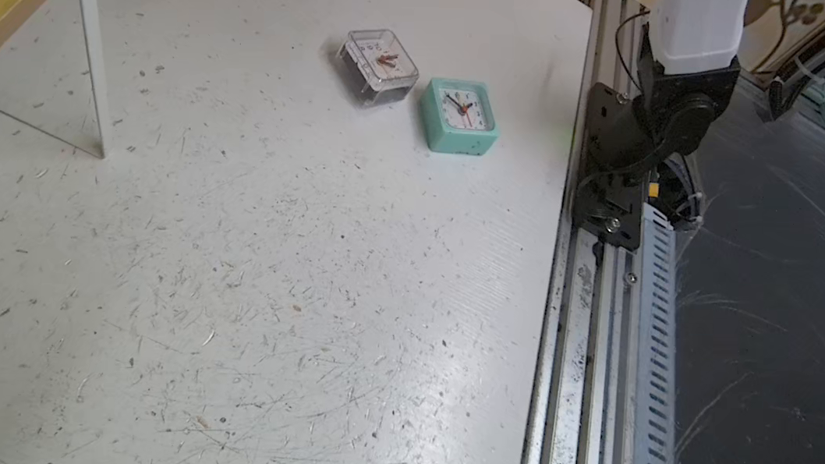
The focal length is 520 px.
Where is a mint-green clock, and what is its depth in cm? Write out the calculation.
Location: (460, 125)
Edge pixels: (420, 113), (494, 119)
Size in pixels = sqrt((494 - 420)^2 + (119 - 113)^2) = 74 px
Actual size ≈ 6.9 cm
Distance from the camera = focal length * actual size / size in pixels = 520 * 6.9 / 74 = 48.5 cm
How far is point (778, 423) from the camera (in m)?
0.46
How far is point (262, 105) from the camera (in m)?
0.44
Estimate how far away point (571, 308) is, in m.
0.45
